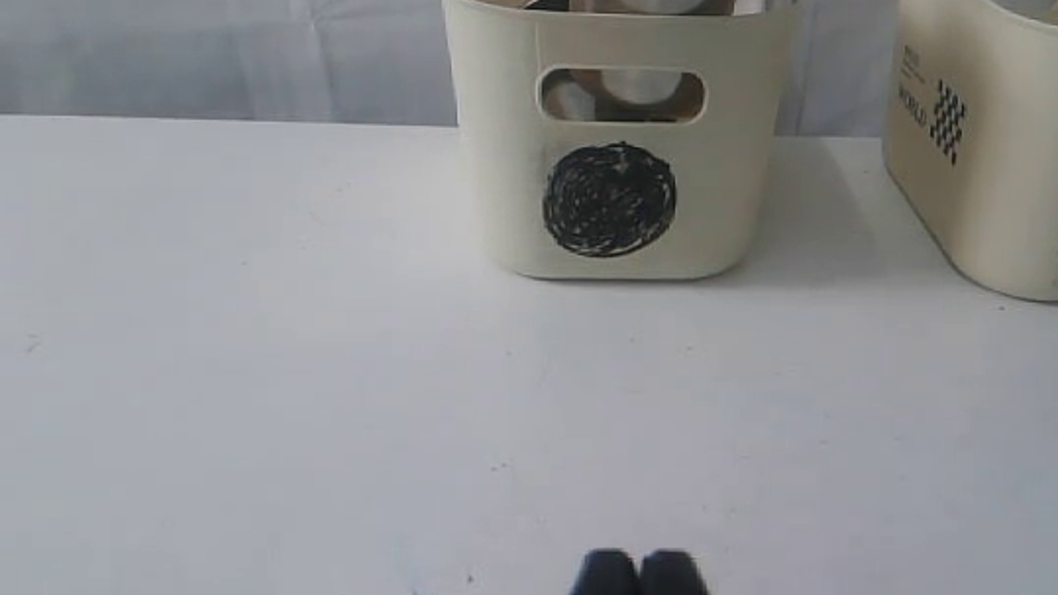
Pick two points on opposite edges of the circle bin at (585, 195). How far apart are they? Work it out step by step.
Real size ≈ 15.5 cm
Edges: (458, 107), (778, 107)
Apparent size = 778 - 458 = 320 px
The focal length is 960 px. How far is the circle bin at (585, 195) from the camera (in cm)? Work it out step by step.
Distance = focal length × real size / apparent size = 960 × 15.5 / 320 = 46.5 cm
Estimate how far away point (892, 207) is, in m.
0.607
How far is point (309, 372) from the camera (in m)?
0.443
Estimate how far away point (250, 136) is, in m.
0.668
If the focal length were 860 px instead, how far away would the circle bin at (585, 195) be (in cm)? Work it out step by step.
Distance = focal length × real size / apparent size = 860 × 15.5 / 320 = 41.7 cm
